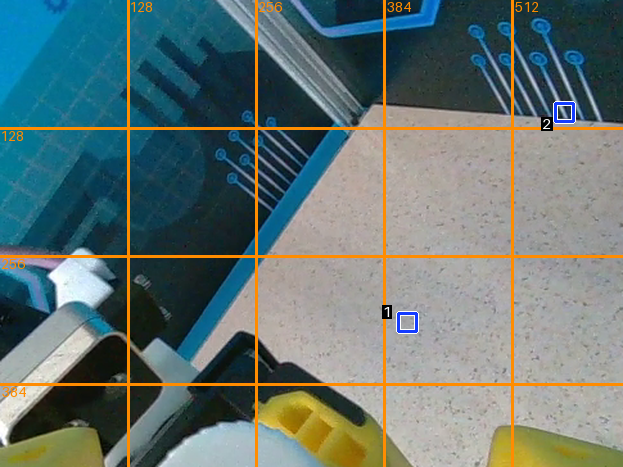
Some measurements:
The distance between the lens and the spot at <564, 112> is 54.8 centimeters.
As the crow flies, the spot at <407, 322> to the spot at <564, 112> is 27.7 centimeters.
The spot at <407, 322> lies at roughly 54.1 centimeters from the camera.
